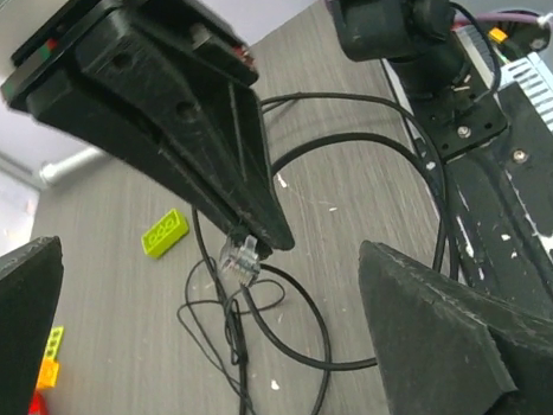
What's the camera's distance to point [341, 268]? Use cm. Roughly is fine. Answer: 51 cm
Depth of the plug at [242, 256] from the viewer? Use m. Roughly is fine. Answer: 0.22 m
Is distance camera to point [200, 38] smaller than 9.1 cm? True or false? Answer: False
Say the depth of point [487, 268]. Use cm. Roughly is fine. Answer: 43 cm
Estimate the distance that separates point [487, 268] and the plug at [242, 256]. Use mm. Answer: 280 mm
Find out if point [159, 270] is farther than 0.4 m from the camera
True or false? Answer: True
